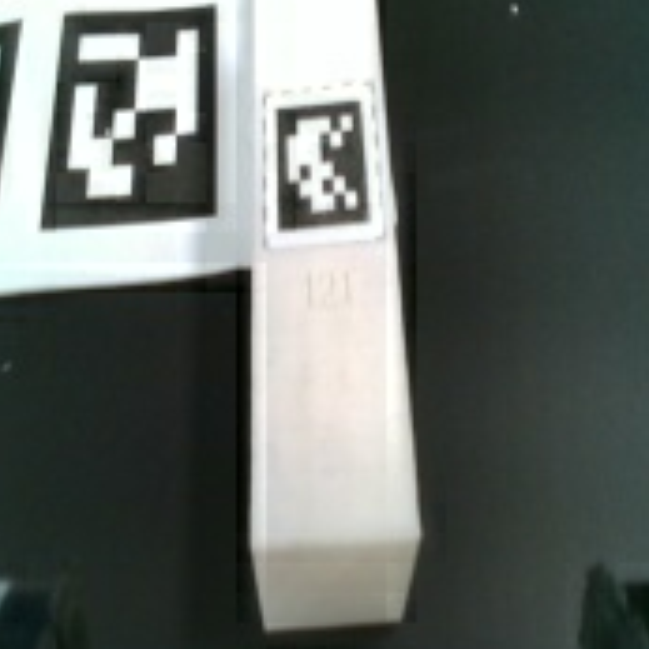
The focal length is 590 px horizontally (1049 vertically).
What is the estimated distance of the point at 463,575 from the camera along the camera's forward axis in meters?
0.134

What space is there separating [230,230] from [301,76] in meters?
0.035

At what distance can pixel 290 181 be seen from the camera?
0.427 feet

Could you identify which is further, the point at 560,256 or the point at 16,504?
the point at 560,256

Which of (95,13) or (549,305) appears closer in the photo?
(549,305)

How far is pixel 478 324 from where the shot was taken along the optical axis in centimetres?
15.4

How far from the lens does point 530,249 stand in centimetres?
16.1

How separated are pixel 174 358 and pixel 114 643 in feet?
0.136

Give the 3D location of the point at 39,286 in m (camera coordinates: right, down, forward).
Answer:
(-0.076, -0.006, 0.156)

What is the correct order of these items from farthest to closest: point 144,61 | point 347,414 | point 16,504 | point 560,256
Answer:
point 144,61
point 560,256
point 16,504
point 347,414

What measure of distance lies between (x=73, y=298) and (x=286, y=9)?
0.232ft

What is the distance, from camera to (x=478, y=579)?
0.439 ft

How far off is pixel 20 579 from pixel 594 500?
13.2cm

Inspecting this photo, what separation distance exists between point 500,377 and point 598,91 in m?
0.066

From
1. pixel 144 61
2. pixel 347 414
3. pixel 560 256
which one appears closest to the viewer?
pixel 347 414

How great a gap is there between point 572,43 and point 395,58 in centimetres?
5.4

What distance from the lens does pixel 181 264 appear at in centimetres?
15.9

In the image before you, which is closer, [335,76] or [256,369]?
[256,369]

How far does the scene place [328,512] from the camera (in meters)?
0.107

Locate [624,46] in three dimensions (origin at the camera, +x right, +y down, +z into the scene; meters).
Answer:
(0.091, -0.048, 0.184)

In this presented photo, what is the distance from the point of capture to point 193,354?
151 mm

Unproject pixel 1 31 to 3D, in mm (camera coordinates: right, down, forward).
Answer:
(-103, -52, 185)

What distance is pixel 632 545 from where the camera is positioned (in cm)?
13.6
